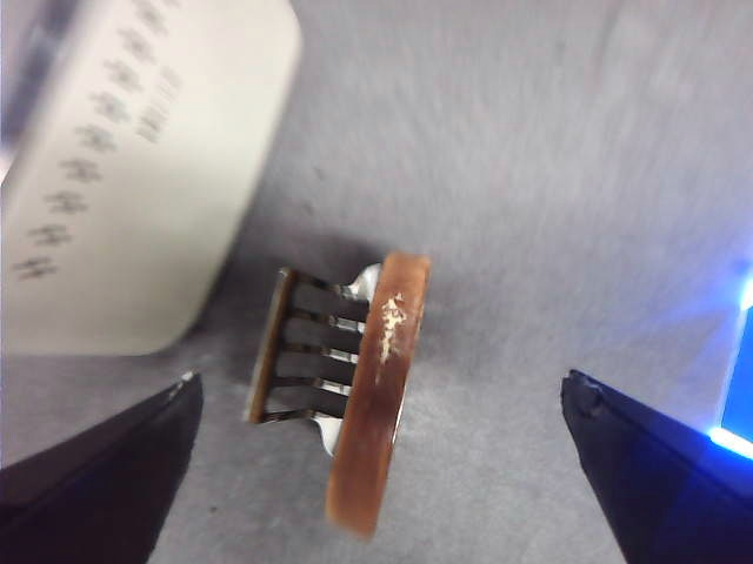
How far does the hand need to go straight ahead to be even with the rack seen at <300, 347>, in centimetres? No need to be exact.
Roughly 16 cm
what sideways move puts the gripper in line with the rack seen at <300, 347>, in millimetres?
48 mm left
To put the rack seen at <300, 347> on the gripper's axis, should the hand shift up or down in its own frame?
Down
